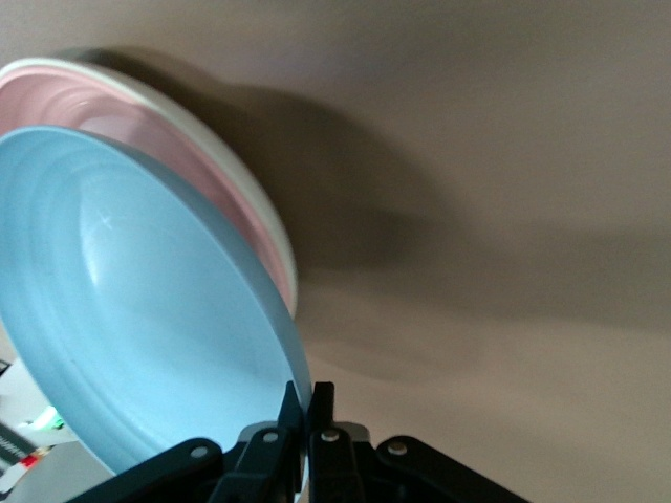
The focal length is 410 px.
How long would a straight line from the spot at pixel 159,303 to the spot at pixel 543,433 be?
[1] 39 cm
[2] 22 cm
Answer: [2] 22 cm
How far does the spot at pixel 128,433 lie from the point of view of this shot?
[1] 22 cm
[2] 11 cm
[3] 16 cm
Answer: [1] 22 cm
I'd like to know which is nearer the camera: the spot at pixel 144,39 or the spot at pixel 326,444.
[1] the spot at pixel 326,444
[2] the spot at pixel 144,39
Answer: [1] the spot at pixel 326,444
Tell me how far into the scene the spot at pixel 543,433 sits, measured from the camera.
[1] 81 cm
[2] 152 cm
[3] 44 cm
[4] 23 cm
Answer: [4] 23 cm
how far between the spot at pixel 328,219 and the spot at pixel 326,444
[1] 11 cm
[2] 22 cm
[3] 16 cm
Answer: [1] 11 cm
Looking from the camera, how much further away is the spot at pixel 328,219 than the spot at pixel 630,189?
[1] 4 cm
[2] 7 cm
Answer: [2] 7 cm
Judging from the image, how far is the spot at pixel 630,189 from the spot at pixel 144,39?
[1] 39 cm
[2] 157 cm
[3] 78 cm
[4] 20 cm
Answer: [4] 20 cm
